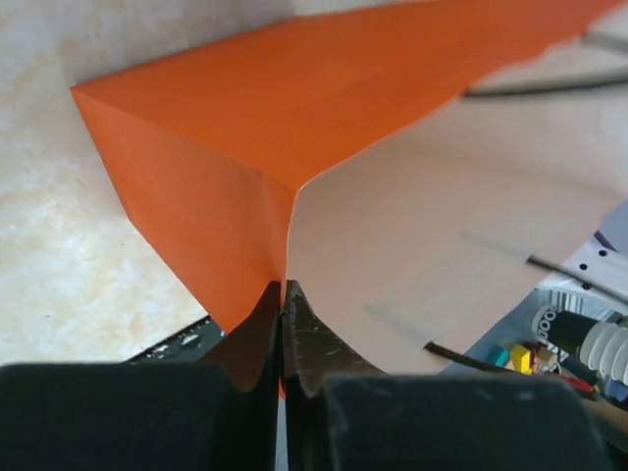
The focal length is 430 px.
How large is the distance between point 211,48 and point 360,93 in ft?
0.648

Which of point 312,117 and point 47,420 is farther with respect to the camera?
point 312,117

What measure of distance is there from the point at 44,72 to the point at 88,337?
21.8 centimetres

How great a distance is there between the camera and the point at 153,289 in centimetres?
38.1

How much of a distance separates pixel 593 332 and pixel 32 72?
2.919ft

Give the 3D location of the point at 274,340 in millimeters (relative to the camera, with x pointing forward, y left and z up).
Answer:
(94, 9, -23)

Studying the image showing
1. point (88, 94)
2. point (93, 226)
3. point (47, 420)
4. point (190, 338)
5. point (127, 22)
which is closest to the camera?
point (47, 420)

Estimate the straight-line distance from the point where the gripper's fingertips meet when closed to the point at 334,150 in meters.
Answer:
0.052

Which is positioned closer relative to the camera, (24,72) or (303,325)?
(303,325)

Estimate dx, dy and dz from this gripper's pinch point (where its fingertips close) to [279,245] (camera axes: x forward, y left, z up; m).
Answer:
(-0.016, 0.000, 0.016)

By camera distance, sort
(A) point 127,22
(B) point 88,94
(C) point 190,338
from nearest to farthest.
(B) point 88,94 → (A) point 127,22 → (C) point 190,338

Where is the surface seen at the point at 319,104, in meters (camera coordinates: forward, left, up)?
(0.169, -0.002, 0.052)

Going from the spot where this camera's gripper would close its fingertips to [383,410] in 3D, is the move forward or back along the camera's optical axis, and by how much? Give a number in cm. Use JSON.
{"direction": "back", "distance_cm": 11.7}

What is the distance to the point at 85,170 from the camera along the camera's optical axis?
31.7cm

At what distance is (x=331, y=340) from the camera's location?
93mm

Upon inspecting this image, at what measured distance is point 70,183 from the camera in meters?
0.314

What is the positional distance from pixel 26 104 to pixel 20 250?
109 mm

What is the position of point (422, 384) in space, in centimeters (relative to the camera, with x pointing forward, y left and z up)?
(3.4, -0.8, -1.2)

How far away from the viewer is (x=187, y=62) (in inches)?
11.49

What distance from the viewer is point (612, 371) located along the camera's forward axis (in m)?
0.746

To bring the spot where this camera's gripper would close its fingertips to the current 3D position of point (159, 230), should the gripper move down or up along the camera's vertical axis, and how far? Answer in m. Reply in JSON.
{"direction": "up", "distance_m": 0.023}

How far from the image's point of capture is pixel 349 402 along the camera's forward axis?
35 mm

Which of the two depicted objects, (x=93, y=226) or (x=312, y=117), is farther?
(x=93, y=226)

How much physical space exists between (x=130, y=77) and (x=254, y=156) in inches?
8.00

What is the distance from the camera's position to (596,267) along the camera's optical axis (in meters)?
0.428

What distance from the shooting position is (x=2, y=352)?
320 mm

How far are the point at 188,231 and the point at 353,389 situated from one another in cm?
18.2
